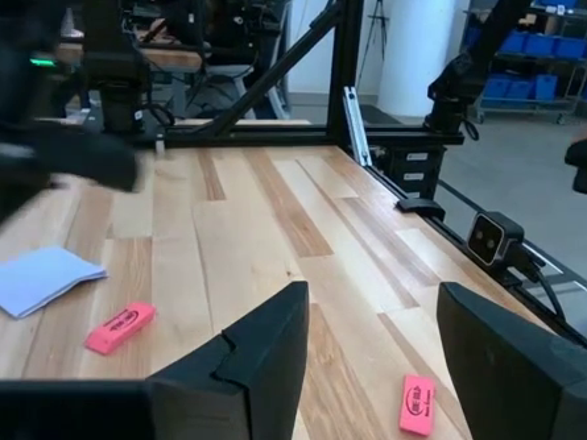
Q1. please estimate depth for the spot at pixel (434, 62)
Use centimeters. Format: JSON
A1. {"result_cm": 374.2}

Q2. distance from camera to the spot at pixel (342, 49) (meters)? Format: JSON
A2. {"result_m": 0.728}

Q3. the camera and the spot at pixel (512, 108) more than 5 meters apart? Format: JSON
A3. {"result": false}

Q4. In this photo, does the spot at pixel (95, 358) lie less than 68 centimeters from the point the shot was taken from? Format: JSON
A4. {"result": true}

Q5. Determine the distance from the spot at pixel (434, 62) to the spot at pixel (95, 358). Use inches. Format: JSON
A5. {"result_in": 157.9}

